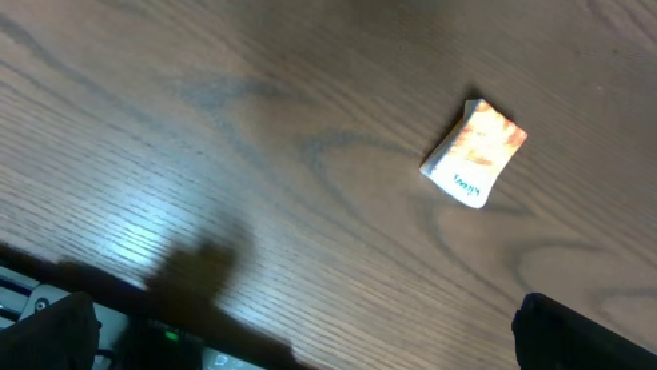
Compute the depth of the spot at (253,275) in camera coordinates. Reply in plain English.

The spot at (253,275) is at a depth of 13.8 in.

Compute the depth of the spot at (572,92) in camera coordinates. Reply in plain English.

The spot at (572,92) is at a depth of 15.4 in.

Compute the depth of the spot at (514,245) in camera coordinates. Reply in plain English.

The spot at (514,245) is at a depth of 15.7 in.

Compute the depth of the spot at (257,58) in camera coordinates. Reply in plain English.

The spot at (257,58) is at a depth of 13.0 in.

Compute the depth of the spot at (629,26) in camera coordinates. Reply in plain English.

The spot at (629,26) is at a depth of 15.6 in.

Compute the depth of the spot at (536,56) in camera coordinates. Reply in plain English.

The spot at (536,56) is at a depth of 15.0 in.

